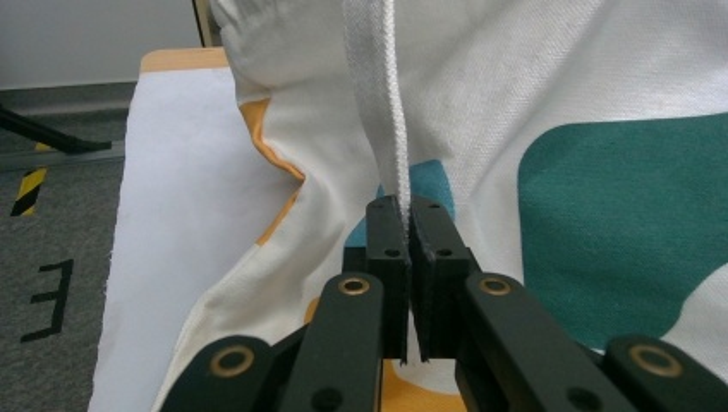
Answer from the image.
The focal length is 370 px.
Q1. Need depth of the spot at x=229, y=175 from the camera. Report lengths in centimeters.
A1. The spot at x=229, y=175 sits about 29.0 cm away.

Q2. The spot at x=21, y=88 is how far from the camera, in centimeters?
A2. The spot at x=21, y=88 sits about 121.7 cm away.

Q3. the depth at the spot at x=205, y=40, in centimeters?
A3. Maybe 132.9 cm.

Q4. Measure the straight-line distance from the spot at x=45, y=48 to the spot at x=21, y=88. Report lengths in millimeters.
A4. Best guess: 171 mm.

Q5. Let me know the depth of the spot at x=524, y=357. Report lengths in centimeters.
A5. The depth is 5.3 cm.

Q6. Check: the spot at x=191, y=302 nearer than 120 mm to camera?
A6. No.

